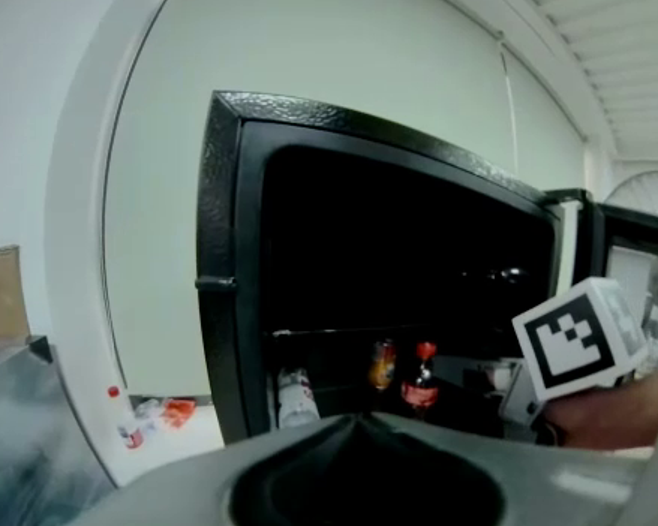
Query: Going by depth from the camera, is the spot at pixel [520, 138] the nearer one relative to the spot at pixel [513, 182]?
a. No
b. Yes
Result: a.
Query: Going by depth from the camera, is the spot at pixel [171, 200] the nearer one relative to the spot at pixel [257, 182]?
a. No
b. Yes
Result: a.
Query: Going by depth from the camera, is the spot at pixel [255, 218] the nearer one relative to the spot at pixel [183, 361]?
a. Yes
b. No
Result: a.
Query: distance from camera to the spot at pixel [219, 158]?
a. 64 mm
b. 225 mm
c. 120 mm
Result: c.
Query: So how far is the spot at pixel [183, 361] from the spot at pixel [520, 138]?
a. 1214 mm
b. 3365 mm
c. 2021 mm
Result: c.
